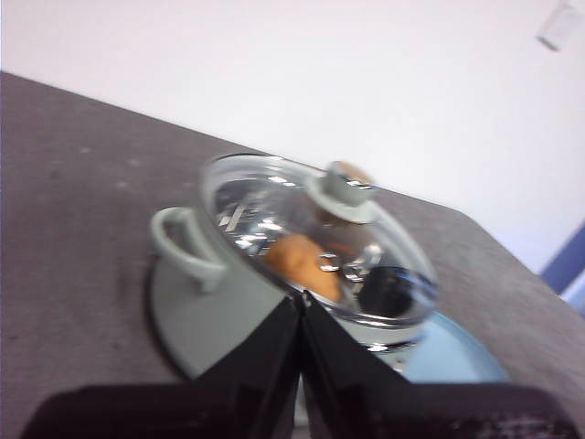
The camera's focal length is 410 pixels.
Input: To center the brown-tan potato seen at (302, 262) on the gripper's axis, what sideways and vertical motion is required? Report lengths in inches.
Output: It's 0.1 in to the right and 4.0 in down in the gripper's frame.
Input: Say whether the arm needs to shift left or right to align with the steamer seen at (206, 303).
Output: Left.
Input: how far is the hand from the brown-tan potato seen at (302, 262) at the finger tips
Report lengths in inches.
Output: The gap is 10.2 in.
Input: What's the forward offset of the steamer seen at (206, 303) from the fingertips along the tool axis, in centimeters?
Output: Approx. 14.5 cm.
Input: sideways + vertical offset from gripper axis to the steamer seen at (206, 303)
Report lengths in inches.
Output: The alignment correction needed for the steamer seen at (206, 303) in the tool frame is 2.6 in to the left and 3.5 in down.
